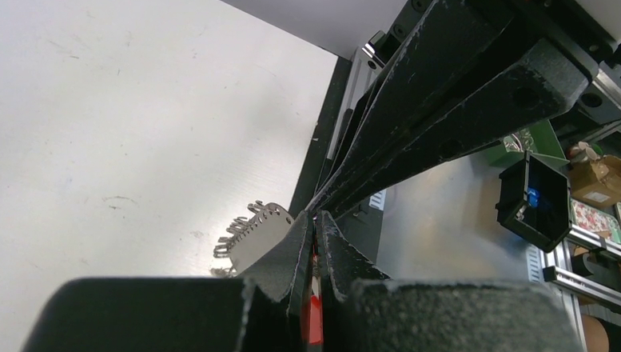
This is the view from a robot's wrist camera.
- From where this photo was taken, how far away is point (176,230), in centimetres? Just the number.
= 49.6
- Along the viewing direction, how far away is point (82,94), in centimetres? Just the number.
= 54.7
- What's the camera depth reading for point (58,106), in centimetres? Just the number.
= 52.7
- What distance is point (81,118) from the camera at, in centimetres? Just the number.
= 52.9
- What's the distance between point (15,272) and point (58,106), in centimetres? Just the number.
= 24.8
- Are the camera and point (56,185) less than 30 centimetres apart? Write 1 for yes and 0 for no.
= 0
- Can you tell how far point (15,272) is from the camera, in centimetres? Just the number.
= 41.5
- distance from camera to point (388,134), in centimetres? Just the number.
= 14.3
